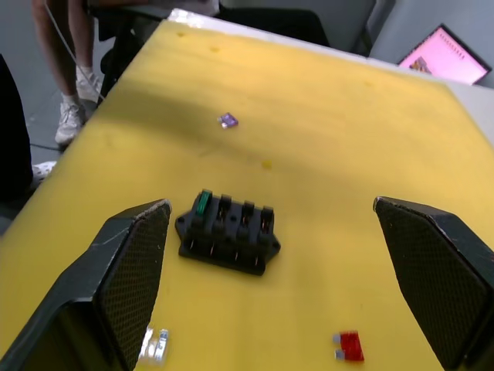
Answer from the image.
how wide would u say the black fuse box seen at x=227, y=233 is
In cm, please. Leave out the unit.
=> 5
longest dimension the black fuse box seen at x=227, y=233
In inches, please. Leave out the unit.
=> 3
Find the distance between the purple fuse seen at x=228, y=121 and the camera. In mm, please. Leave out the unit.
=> 343
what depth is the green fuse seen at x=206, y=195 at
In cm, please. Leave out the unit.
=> 22
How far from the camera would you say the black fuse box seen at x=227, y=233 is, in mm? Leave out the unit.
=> 211
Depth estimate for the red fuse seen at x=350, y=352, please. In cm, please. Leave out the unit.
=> 20
